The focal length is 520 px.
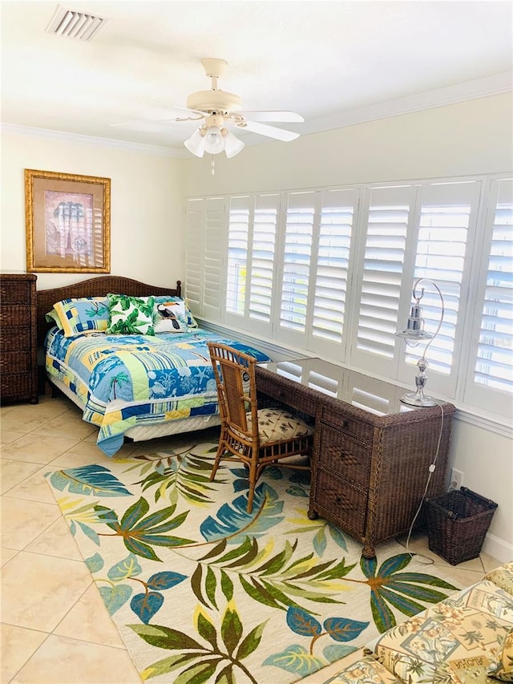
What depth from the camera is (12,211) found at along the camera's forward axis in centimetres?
474

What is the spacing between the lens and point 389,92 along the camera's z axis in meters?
3.01

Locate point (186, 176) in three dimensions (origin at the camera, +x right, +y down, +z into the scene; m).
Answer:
(-0.74, -1.75, 5.56)

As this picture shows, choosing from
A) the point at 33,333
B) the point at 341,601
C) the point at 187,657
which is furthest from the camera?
the point at 33,333

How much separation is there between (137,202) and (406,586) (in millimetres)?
4365

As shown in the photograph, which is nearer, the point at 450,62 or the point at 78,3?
the point at 78,3

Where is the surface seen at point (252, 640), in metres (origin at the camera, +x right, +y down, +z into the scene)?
(-0.02, 1.21, 2.13)

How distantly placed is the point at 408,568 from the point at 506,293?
58.2 inches

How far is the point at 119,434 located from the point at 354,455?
1679 millimetres

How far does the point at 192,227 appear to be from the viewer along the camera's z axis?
5.47 metres

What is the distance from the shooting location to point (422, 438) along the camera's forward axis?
9.04 ft

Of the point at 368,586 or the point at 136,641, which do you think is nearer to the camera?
the point at 136,641

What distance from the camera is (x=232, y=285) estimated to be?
4859mm

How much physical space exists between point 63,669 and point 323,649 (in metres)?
0.99

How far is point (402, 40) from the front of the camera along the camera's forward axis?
7.43 ft

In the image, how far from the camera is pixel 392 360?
328cm

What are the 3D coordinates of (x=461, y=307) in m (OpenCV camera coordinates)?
(1.12, -0.19, 2.86)

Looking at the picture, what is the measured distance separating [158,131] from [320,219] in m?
1.73

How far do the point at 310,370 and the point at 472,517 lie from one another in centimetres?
131

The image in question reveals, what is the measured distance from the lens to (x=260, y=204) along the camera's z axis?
438 centimetres

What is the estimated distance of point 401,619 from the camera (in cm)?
228

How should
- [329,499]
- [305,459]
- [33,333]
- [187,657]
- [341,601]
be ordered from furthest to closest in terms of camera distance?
[33,333], [305,459], [329,499], [341,601], [187,657]

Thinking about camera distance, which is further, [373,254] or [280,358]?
[280,358]
